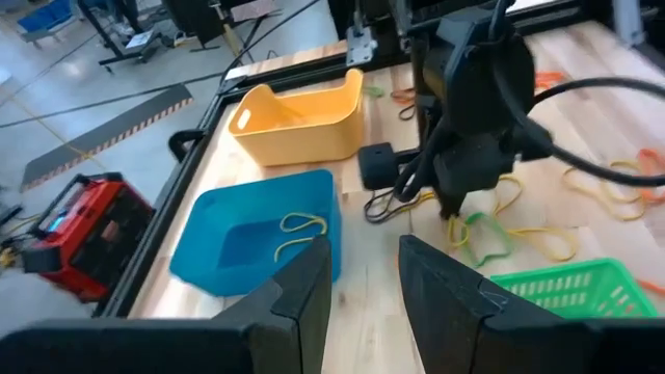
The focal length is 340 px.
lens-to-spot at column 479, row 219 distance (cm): 38
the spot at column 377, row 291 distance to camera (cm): 35
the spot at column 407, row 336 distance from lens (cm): 32
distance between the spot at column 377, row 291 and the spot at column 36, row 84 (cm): 596
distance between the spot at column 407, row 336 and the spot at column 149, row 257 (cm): 36
